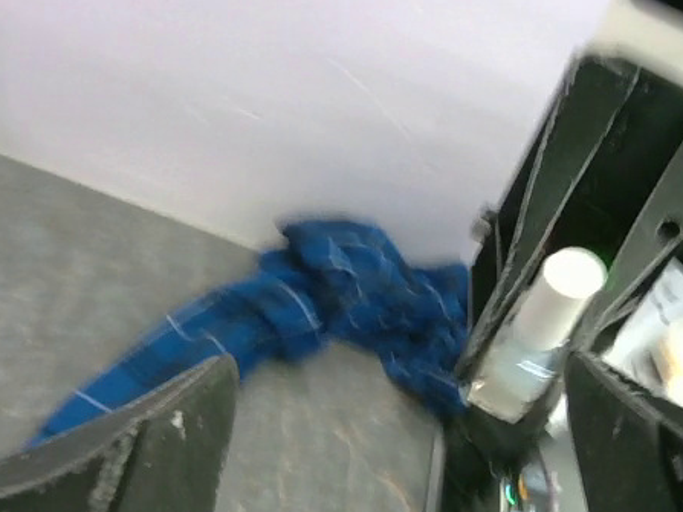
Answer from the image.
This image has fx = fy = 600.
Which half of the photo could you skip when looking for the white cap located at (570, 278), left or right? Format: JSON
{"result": "left"}
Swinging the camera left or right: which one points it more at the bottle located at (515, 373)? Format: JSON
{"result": "right"}
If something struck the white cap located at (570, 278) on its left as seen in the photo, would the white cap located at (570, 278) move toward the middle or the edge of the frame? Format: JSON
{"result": "the edge"}
